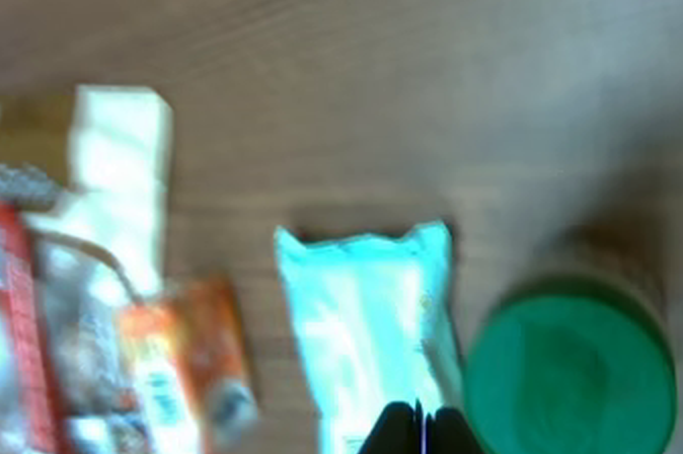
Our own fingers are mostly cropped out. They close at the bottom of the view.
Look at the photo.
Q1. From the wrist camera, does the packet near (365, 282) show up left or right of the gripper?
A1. I'm going with left.

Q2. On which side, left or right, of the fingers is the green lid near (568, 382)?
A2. right

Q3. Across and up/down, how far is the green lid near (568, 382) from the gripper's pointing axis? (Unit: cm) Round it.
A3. It's 4 cm right and 6 cm down in the gripper's frame.

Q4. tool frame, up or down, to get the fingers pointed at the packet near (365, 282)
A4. For pointing at the packet near (365, 282), the required vertical shift in the end effector's frame is down.

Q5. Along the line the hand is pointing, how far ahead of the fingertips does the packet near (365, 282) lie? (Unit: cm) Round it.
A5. 16 cm.

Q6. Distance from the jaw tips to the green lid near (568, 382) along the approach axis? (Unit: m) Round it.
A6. I'd say 0.08 m.

